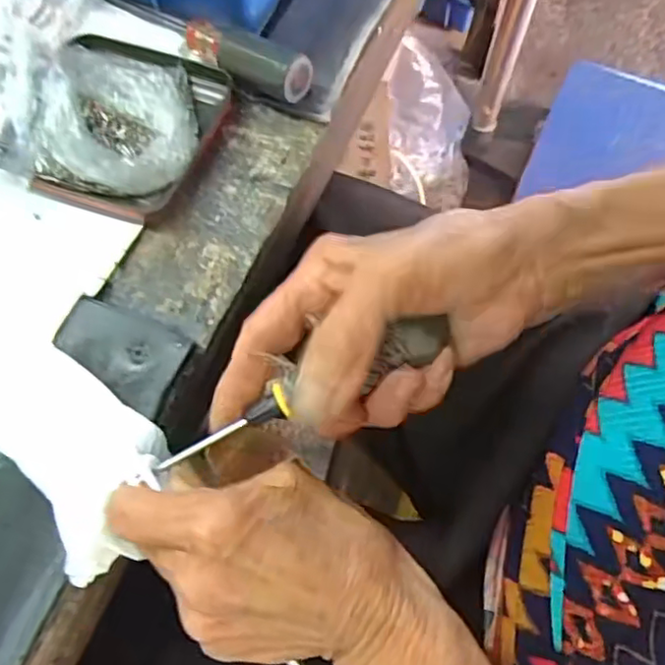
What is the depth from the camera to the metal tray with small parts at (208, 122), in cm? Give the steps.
Edge pixels: (164, 53), (109, 216)
Real span parallel to the image plane ≈ 8.7 cm
Span in pixels = √((164 − 109)² + (216 − 53)²) = 172 px
Focal length ≈ 640 px
Distance = focal length × real span / span in pixels = 640 × 8.7 / 172 = 32.4 cm
